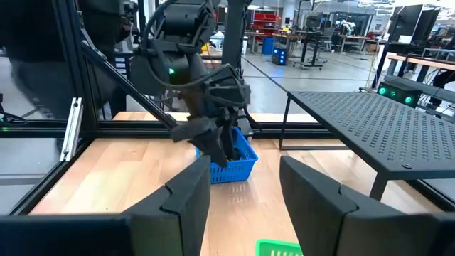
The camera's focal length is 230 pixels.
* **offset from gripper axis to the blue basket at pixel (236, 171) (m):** right by 0.008; down by 0.183
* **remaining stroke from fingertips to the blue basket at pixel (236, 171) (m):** 0.292
